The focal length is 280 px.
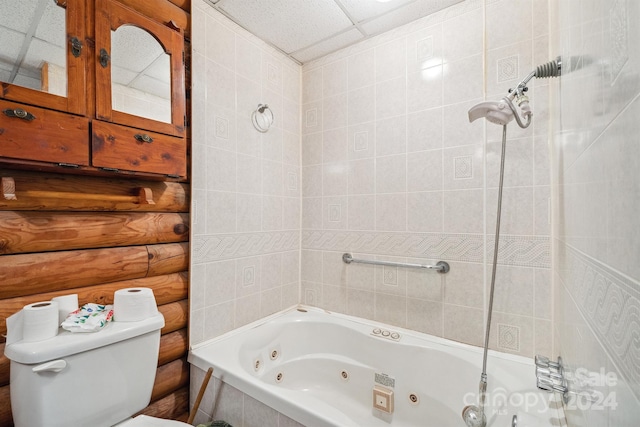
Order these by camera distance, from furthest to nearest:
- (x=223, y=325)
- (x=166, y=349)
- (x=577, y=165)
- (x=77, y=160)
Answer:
(x=223, y=325) > (x=166, y=349) > (x=77, y=160) > (x=577, y=165)

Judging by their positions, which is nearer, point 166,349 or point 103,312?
point 103,312

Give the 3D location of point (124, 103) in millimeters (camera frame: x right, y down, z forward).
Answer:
(-817, -460, 1155)

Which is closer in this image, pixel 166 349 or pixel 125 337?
pixel 125 337

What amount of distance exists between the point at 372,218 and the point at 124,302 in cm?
139

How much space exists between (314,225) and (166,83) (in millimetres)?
1272

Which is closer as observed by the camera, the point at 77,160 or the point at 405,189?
the point at 77,160

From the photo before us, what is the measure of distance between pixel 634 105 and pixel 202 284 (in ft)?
5.44

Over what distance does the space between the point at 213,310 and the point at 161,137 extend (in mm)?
961

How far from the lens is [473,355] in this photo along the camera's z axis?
143cm

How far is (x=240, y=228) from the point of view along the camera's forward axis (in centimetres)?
173

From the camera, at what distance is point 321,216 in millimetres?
2078

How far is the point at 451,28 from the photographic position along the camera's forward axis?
1581mm

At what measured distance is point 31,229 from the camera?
3.29ft

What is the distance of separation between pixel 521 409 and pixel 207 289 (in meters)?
1.54

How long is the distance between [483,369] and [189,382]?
1.47 m

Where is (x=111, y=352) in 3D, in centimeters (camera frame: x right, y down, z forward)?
(-76, 51, 101)

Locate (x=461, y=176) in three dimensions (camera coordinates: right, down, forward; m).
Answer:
(0.79, -0.21, 1.54)

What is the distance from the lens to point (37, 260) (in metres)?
1.02

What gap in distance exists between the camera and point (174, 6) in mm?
1408

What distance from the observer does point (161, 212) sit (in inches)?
54.6

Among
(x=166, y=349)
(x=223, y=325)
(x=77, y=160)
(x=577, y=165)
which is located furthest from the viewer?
(x=223, y=325)

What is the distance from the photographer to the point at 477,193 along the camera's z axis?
1.50 m
